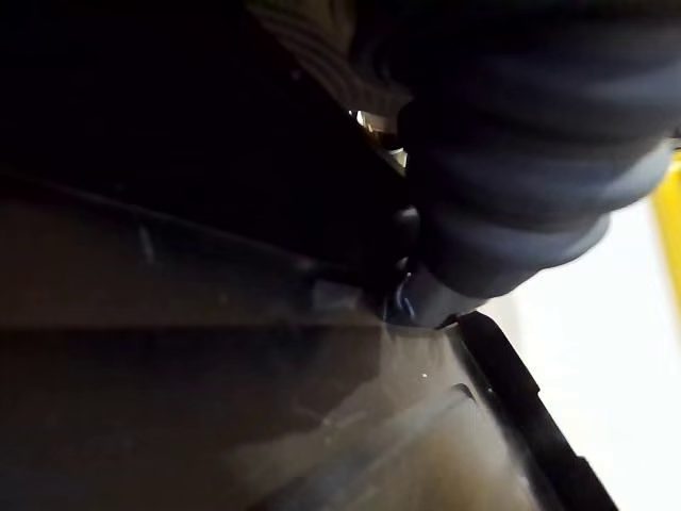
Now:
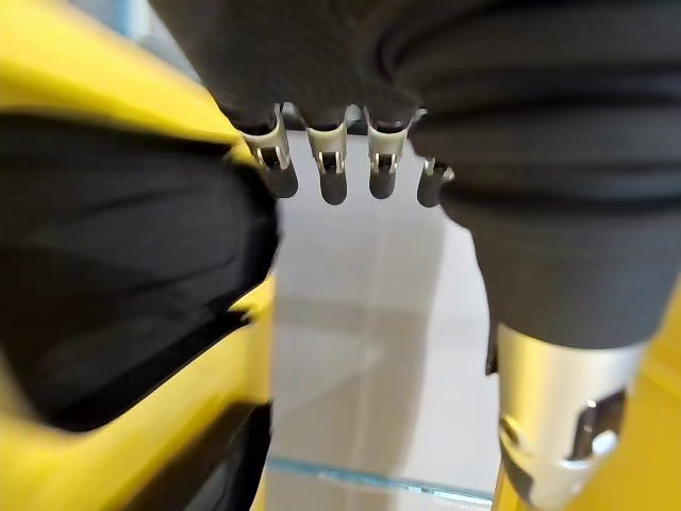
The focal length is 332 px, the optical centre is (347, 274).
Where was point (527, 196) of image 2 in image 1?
on the gripper
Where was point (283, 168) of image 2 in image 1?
moved
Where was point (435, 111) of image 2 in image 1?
on the gripper
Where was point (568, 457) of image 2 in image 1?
moved
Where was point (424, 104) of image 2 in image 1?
on the gripper
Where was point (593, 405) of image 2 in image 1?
moved
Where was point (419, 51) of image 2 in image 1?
on the gripper
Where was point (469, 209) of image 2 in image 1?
on the gripper
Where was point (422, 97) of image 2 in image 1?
on the gripper
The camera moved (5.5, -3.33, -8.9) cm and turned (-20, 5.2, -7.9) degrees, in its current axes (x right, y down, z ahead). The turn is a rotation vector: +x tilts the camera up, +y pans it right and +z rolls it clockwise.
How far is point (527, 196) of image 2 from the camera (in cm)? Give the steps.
In image 1: it moves with the camera, so can't triangulate
Estimated depth ≈ 5.6 cm
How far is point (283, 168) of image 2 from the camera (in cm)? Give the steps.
In image 1: it moved, so can't triangulate
Estimated depth ≈ 16.6 cm
